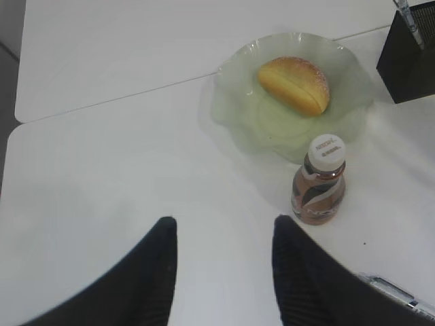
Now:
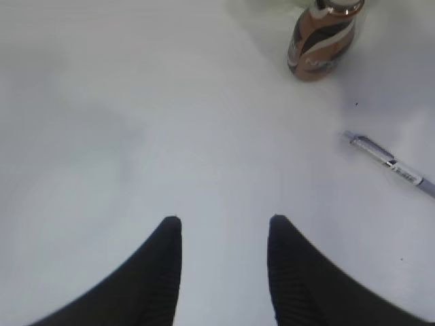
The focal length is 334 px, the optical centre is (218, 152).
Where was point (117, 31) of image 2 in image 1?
[140, 193]
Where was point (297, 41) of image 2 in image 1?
[296, 195]
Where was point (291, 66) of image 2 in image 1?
[296, 213]
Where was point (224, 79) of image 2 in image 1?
[237, 228]
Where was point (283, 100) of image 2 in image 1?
hidden
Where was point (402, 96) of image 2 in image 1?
[406, 234]
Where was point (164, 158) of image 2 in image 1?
[184, 313]
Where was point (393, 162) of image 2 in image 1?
[415, 303]
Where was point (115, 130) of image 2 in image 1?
hidden
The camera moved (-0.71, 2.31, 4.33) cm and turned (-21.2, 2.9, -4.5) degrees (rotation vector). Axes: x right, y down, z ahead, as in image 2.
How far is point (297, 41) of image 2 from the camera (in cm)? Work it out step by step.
Match in image 1: (296, 195)
Lens distortion: small
Corrected for the turn = (296, 195) rotated by (21.2, -2.9, 4.5) degrees = (281, 75)
Parallax in y = 75 - 41 = 34 px
Pixels from centre = 75 - 152 = -77 px
Depth = (focal length * move down - pixels from centre * move ahead) / parallax = (334 * 2.31 - (-77) * 4.33) / 34 = (771.54 - (-333.41)) / 34 = 1104.95 / 34 = 32.5 cm
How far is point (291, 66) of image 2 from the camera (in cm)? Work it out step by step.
Match in image 1: (296, 213)
Lens distortion: small
Corrected for the turn = (296, 213) rotated by (21.2, -2.9, 4.5) degrees = (278, 93)
Parallax in y = 93 - 66 = 27 px
Pixels from centre = 93 - 152 = -59 px
Depth = (focal length * move down - pixels from centre * move ahead) / parallax = (334 * 2.31 - (-59) * 4.33) / 27 = (771.54 - (-255.47)) / 27 = 1027.01 / 27 = 38.0 cm
